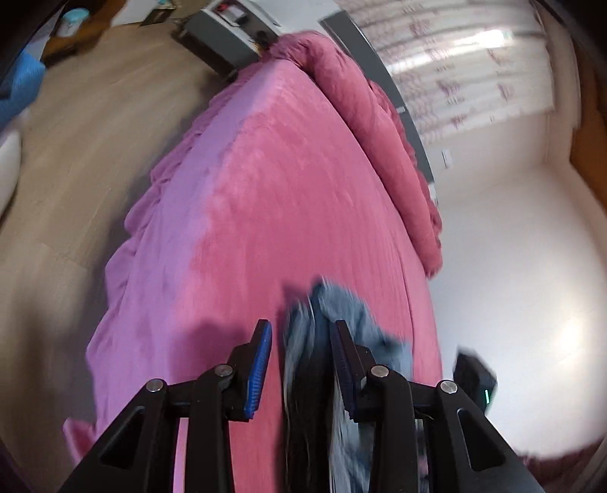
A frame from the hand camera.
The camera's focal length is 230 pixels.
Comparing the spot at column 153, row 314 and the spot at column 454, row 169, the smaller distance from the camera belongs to the spot at column 153, row 314.
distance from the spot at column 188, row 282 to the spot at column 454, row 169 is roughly 275.2 cm
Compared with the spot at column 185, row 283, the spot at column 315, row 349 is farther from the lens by 2.1 cm.
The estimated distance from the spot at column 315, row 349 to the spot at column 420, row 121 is 214.8 cm.
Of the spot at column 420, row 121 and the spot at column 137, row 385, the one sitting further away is the spot at column 420, row 121.
